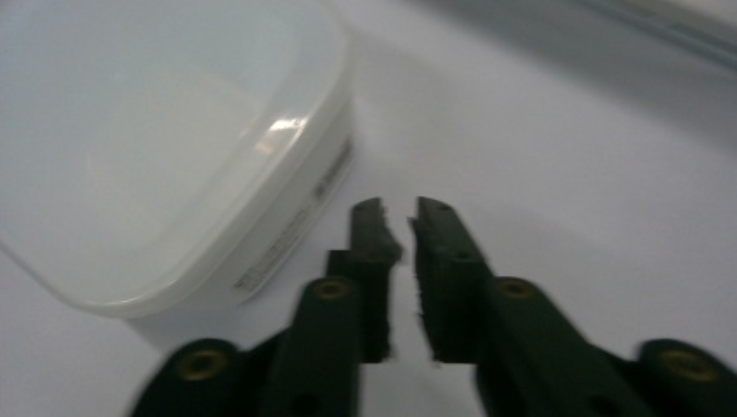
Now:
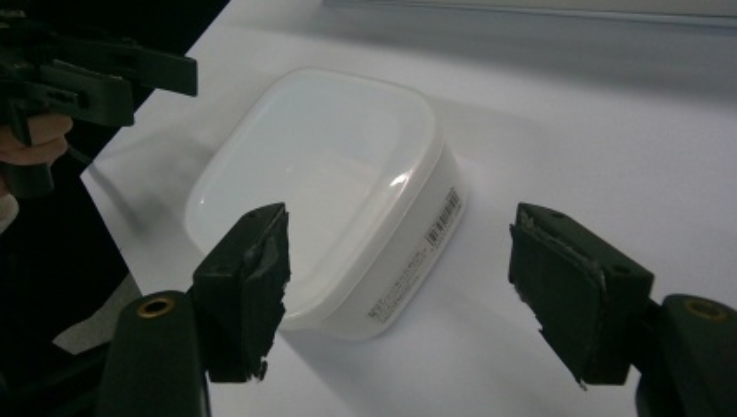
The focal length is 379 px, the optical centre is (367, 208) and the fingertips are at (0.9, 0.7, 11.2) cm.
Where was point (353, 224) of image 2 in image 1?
[224, 175]
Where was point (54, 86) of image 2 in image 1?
out of view
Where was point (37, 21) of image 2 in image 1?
out of view
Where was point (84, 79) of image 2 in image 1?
out of view
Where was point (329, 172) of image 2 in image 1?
[188, 95]
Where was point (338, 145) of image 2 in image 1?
[202, 57]
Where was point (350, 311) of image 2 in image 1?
[213, 285]
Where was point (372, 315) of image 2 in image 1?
[239, 285]
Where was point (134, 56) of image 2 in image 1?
out of view
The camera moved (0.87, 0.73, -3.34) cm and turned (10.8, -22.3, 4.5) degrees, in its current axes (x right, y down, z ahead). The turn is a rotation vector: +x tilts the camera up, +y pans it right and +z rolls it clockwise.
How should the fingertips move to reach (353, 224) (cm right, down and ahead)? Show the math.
Match in image 1: (224, 175)
Lens distortion: small
With the camera's turn undone = (224, 175) rotated by (-10.8, 22.3, -4.5) degrees = (379, 252)
Disparity in y = 252 - 224 = 28 px
Pixels from centre = 252 - 208 = 44 px
Depth = (focal length * move down - pixels from centre * move ahead) / disparity = (379 * 0.73 - 44 * (-3.34)) / 28 = (276.67 - (-146.96)) / 28 = 423.63 / 28 = 15.1 cm
Right of the camera = (x - centre x) * depth / focal length = (353 - 367) * 15.1 / 379 = -0.6 cm
Down from the camera = (y - centre y) * depth / focal length = (224 - 208) * 15.1 / 379 = 0.6 cm
From the fingertips = (right, down, depth) - fingertips = (-0.6, 0.6, 15.1) - (0.9, 0.7, 11.2) = (-1.5, -0.1, 3.9) cm
Would the fingertips close on that exact spot? no
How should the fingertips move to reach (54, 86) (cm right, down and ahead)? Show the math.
Match in image 1: out of view, so can't triangulate
Depth ~ 20.0 cm
Right of the camera ~ -16.7 cm
Down from the camera ~ -6.5 cm
From the fingertips = (right, down, depth) - fingertips = (-16.7, -6.5, 20.0) - (0.9, 0.7, 11.2) = (-17.6, -7.2, 8.8) cm
Would the fingertips close on that exact spot? no
